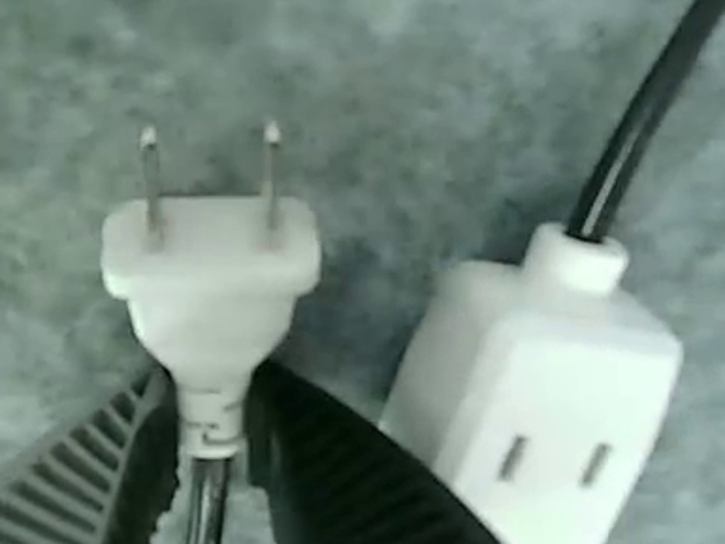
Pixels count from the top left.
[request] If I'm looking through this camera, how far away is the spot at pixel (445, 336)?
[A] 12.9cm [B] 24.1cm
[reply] A
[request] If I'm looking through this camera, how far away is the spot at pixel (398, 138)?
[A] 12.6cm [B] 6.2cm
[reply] A
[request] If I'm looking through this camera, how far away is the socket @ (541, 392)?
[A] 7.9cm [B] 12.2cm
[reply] B
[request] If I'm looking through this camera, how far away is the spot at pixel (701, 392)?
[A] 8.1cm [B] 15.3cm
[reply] B
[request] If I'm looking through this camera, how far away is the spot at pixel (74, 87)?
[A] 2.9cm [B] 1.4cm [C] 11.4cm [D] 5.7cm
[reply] C
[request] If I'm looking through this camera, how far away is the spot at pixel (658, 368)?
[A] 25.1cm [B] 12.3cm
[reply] B
